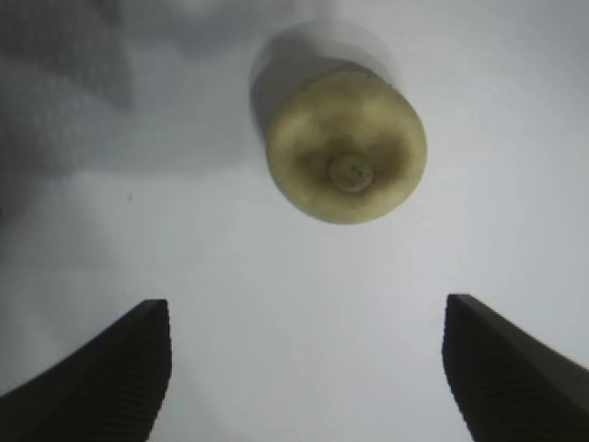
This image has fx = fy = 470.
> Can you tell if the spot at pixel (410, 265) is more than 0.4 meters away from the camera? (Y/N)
N.
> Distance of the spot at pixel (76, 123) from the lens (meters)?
Roughly 0.202 meters.
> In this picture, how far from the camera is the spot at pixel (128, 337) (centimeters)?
Roughly 9.7 centimeters.
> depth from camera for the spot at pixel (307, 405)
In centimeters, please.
Roughly 25.3 centimeters.
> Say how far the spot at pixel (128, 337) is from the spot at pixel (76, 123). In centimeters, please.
Roughly 13.6 centimeters.
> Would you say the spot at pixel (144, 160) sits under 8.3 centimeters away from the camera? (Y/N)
N.
